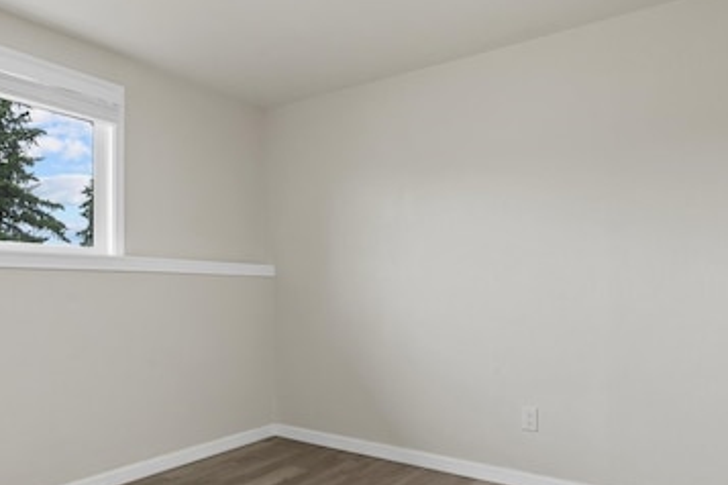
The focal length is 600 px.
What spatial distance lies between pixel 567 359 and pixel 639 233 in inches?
26.2

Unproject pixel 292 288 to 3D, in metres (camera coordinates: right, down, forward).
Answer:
(-0.50, 0.32, 4.00)

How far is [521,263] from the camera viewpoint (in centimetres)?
324

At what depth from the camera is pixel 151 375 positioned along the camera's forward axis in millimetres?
3107

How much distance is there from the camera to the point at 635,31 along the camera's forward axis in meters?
3.06

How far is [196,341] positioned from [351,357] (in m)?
0.97

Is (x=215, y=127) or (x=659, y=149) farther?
(x=215, y=127)

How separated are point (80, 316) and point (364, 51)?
2027 mm

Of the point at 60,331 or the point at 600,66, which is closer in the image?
the point at 60,331

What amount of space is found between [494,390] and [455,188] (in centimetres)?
111

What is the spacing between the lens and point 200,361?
345cm

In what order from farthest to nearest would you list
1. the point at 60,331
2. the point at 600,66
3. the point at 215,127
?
1. the point at 215,127
2. the point at 600,66
3. the point at 60,331

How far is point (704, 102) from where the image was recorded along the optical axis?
2893mm

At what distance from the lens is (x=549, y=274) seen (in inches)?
124

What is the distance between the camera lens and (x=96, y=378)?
2.79 m

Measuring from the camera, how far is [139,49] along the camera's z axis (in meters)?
3.08

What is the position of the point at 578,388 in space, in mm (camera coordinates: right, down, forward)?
(1003, 717, 3044)

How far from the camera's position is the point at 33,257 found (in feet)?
8.29

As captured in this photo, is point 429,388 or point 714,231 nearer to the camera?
point 714,231

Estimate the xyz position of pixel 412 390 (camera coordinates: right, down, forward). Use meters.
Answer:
(0.26, 0.87, 3.49)

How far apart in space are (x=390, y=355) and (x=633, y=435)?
4.20 ft

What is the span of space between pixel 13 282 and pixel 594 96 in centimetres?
285

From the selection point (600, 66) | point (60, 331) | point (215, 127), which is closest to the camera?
point (60, 331)
